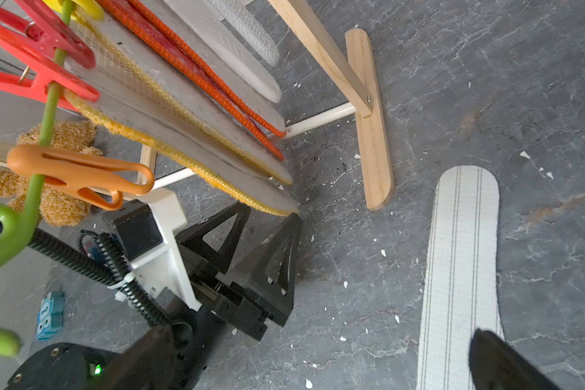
<question>Which side of the image centre is crowded by the red clip at (12, 41), left or right?
A. right
B. left</question>
<answer>B</answer>
<question>Judged from the camera's view, is the sentence 'the red clip at (12, 41) is not on the gripper's right' false or true?
A. false
B. true</question>
<answer>B</answer>
